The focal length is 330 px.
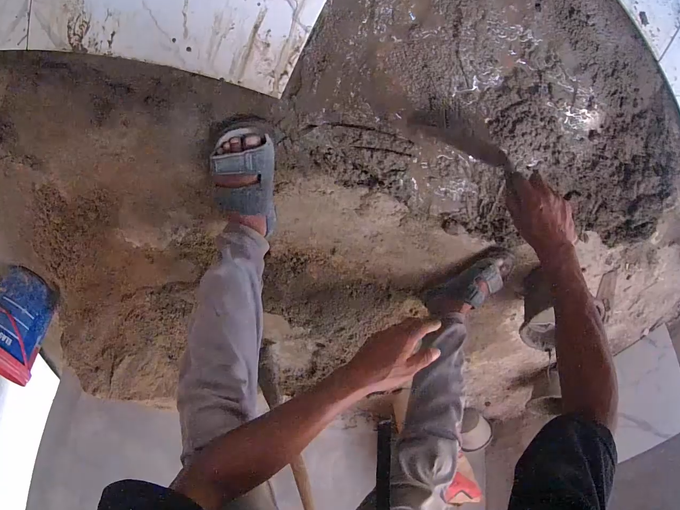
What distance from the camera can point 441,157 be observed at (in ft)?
1.783

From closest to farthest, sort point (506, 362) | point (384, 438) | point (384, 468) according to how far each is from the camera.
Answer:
1. point (384, 468)
2. point (384, 438)
3. point (506, 362)

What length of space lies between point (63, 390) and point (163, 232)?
0.695 metres

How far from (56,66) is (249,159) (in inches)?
17.69

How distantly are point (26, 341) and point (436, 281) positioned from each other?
1.342 metres

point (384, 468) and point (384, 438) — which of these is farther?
point (384, 438)

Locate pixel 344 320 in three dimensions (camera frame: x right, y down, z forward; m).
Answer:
(0.011, 0.167, 0.837)

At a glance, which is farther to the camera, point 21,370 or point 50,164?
point 21,370

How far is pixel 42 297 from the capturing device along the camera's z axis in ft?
2.785

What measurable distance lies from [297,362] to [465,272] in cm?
67.1

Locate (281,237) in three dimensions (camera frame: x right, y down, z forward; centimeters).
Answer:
(-13.0, -4.0, 73.7)

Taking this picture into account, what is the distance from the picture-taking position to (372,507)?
40.9cm

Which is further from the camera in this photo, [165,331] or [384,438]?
[165,331]

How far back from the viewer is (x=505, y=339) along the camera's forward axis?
1.056 metres

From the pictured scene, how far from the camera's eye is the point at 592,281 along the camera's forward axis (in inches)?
31.97

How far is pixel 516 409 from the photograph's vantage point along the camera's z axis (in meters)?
1.569

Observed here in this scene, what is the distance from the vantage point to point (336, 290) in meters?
0.813

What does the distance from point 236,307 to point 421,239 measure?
0.434m

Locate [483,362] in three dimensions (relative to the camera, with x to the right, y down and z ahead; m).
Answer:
(0.596, 0.417, 1.207)

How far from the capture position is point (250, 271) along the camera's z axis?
54.3 centimetres

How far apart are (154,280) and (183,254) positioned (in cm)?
18.3

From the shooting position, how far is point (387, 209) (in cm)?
67.2

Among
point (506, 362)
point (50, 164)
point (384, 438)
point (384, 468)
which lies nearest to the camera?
point (384, 468)
